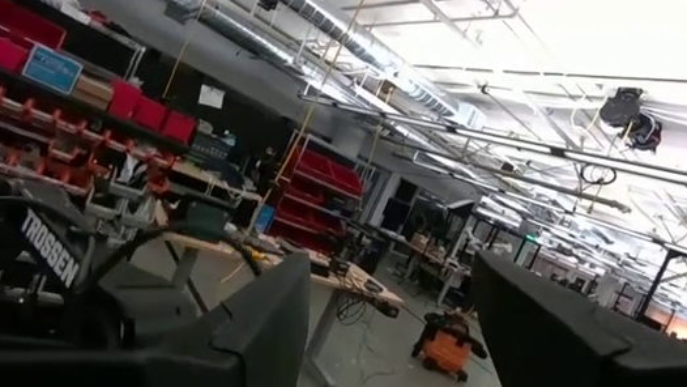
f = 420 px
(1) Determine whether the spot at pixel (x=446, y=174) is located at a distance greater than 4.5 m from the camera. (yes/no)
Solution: yes
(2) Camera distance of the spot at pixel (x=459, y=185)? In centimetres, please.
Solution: Roughly 626.3 cm.
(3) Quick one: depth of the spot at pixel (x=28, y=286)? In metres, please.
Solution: Maybe 1.951 m.
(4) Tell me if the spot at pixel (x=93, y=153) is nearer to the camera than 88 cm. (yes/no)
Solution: no
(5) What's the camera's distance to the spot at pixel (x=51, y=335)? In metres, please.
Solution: Around 2.029 m.
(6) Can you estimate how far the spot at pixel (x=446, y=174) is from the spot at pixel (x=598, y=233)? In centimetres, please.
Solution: Straight line: 216.3 cm.
